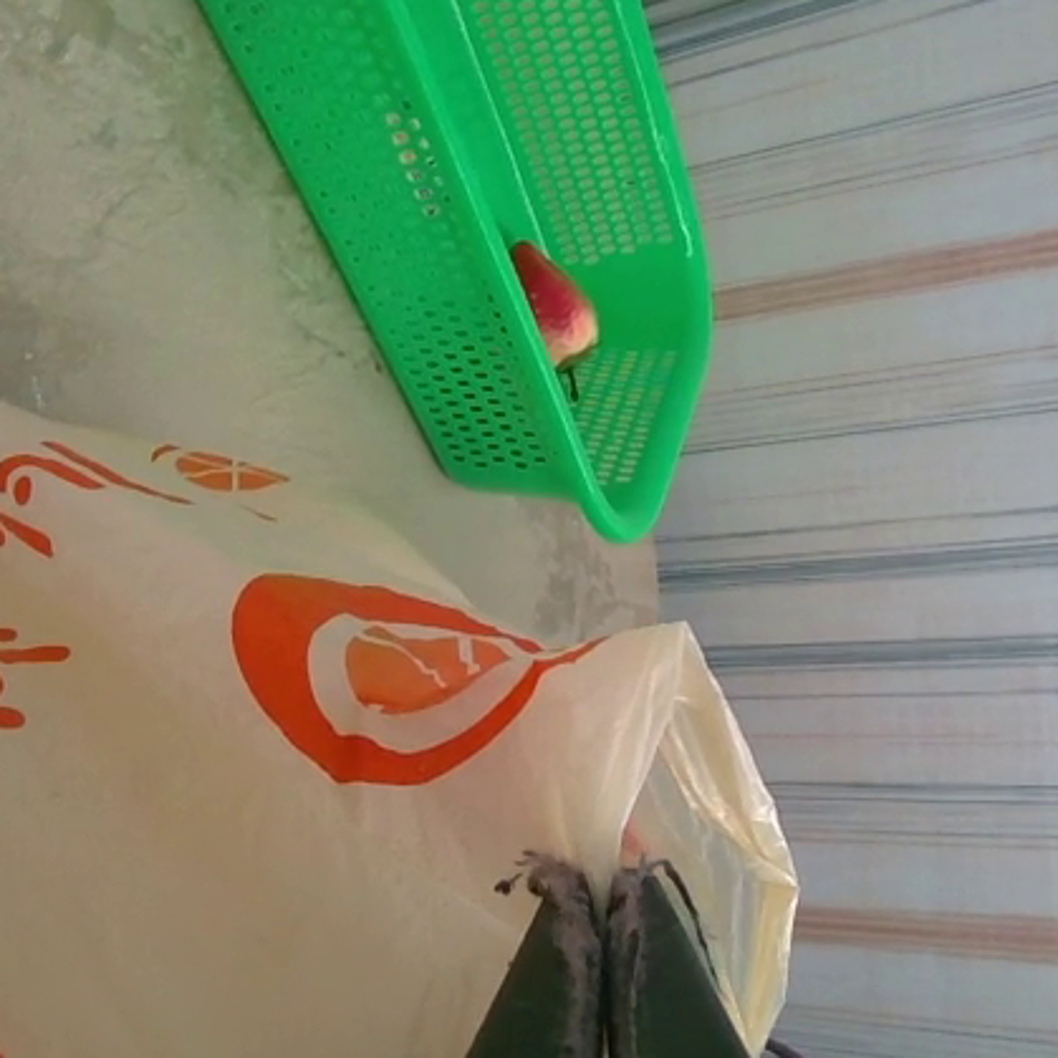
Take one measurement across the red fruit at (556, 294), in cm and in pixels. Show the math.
Actual size ~ 6.8 cm
Opposite edges: (537, 246), (580, 354)
Size in pixels = sqrt((580 - 537)**2 + (354 - 246)**2) = 116 px
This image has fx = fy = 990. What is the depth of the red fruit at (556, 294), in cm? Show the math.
Distance from the camera = focal length * actual size / size in pixels = 990 * 6.8 / 116 = 58.0 cm
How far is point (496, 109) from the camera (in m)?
0.57
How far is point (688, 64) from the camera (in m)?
0.82
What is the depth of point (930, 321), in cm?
76.3
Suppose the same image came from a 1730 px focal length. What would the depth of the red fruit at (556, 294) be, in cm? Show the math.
Distance from the camera = focal length * actual size / size in pixels = 1730 * 6.8 / 116 = 101.4 cm
